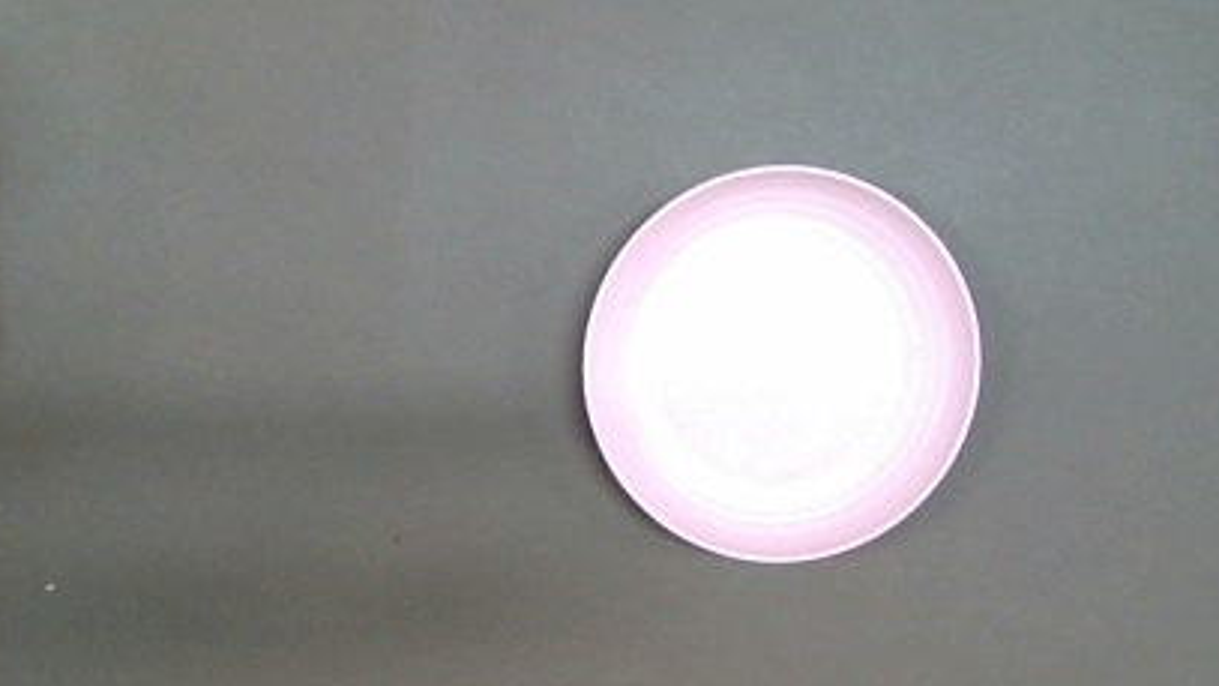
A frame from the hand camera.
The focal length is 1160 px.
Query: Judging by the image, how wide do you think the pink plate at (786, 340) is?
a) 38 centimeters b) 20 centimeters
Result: b
